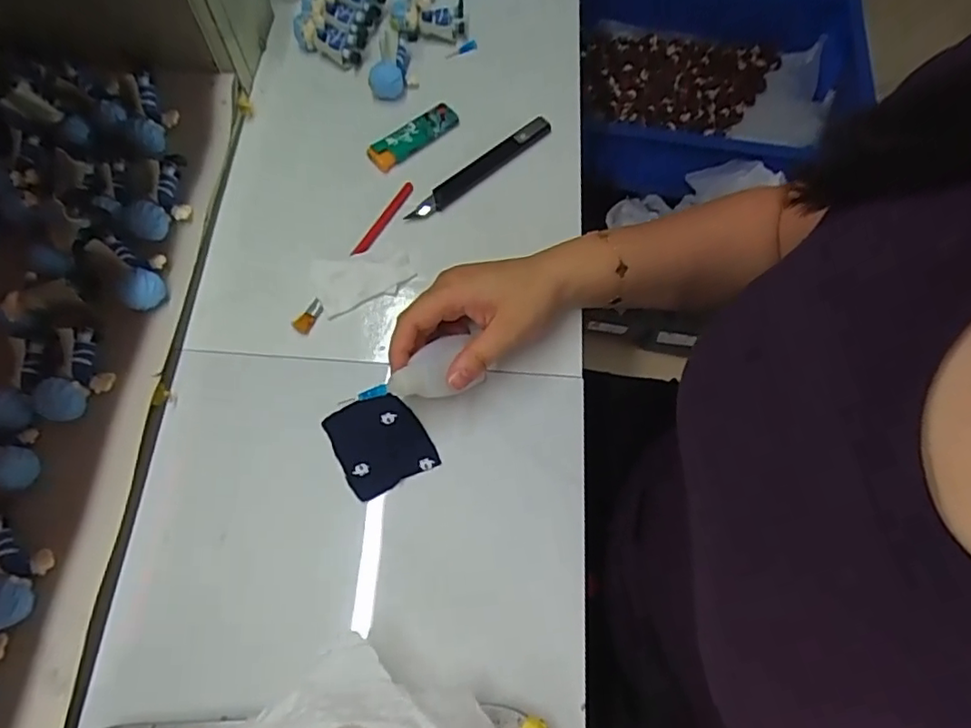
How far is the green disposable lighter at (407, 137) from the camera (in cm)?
48.2
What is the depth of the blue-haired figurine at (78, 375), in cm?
36.0
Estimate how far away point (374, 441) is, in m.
0.377
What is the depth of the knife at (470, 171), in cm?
47.0
